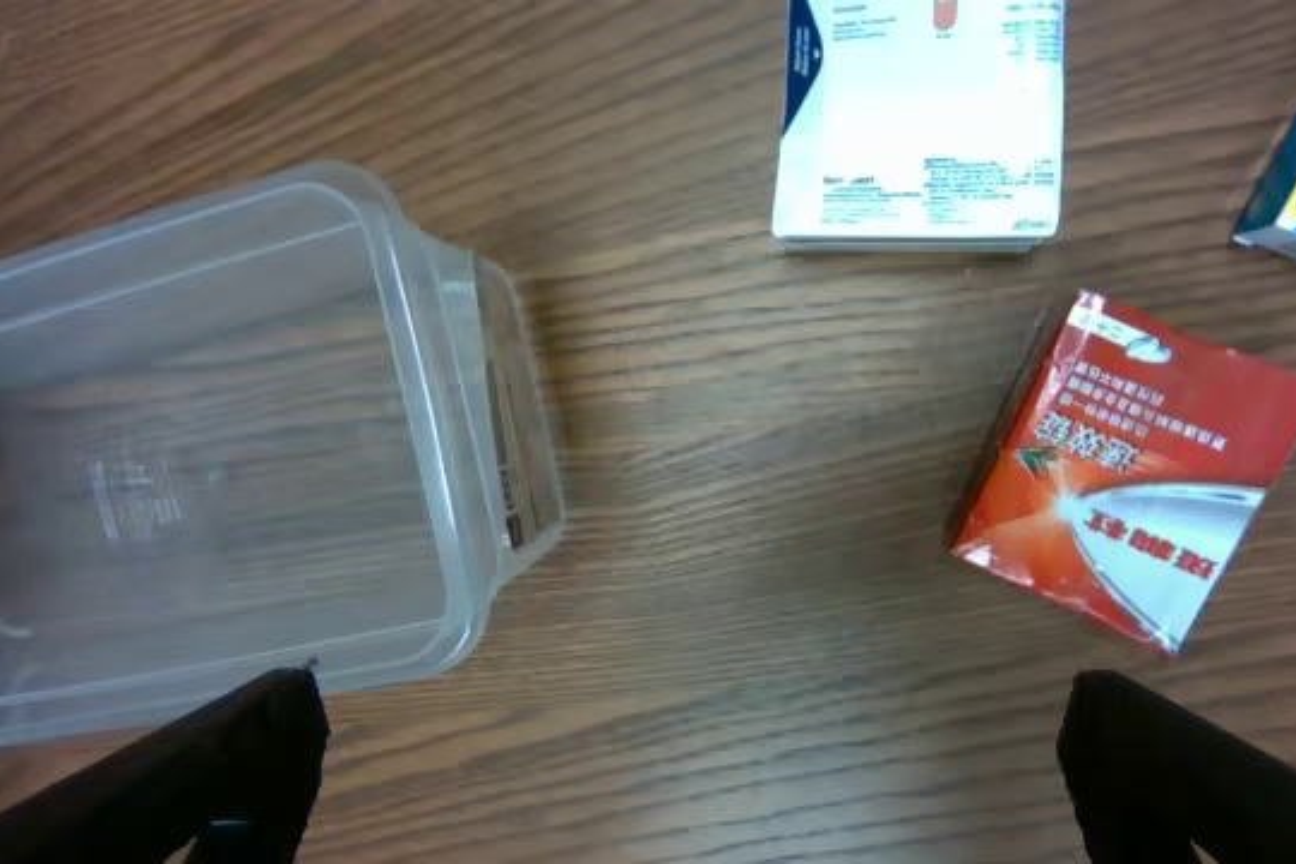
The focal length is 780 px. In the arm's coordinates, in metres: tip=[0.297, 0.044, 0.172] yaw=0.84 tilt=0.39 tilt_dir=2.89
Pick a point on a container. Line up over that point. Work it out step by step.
Container: at (234, 404)
Going straight down, the gripper lands at: (780, 484)
Error right in the picture ≈ -0.225 m
Error up in the picture ≈ 0.024 m
Picture right, in the arm's axes = (cos(yaw), sin(yaw)) = (cos(0.84), sin(0.84)) = (0.667, 0.745)
Picture up, in the arm's axes = (-sin(yaw), cos(yaw)) = (-0.745, 0.667)
Move = error right × picture right + error up × picture up = -0.225 × (0.667, 0.745) + 0.024 × (-0.745, 0.667) = (-0.168, -0.152) m
Target = tip + move = (0.297, 0.044) + (-0.168, -0.152) = (0.129, -0.108) m
Distance to move = √((-0.168)² + (-0.152)²) = 0.227 m
Lined up already (within 0.02 m)? 0.227 ≥ 0.02, so no
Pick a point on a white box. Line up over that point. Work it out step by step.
White box: at (920, 145)
Going straight down, the gripper lands at: (780, 484)
Error right in the picture ≈ 0.040 m
Error up in the picture ≈ 0.105 m
Picture right, in the arm's axes = (cos(yaw), sin(yaw)) = (cos(0.84), sin(0.84)) = (0.667, 0.745)
Picture up, in the arm's axes = (-sin(yaw), cos(yaw)) = (-0.745, 0.667)
Move = error right × picture right + error up × picture up = 0.040 × (0.667, 0.745) + 0.105 × (-0.745, 0.667) = (-0.052, 0.100) m
Target = tip + move = (0.297, 0.044) + (-0.052, 0.100) = (0.245, 0.144) m
Distance to move = √((-0.052)² + 0.100²) = 0.113 m
Lined up already (within 0.02 m)? 0.113 ≥ 0.02, so no
